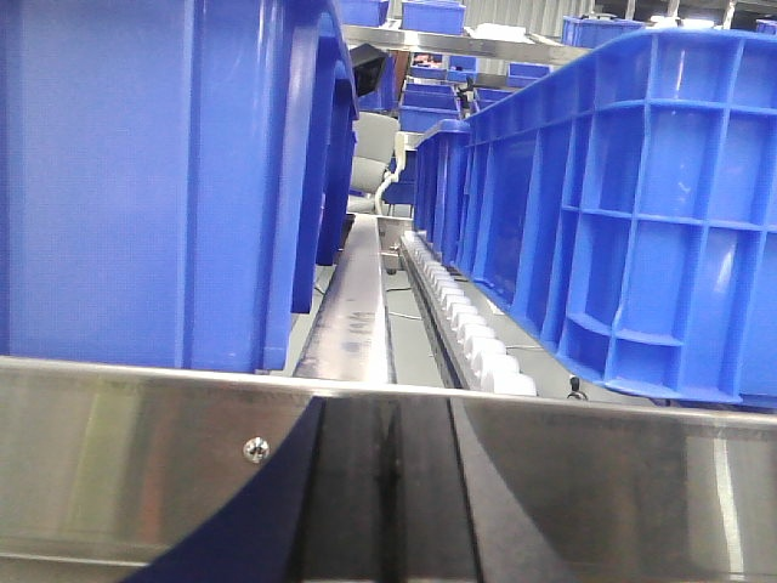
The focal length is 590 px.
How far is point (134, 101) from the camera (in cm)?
21.3
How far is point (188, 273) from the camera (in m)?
0.227
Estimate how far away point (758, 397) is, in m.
0.275
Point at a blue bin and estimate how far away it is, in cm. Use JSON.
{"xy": [619, 230], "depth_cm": 26.4}
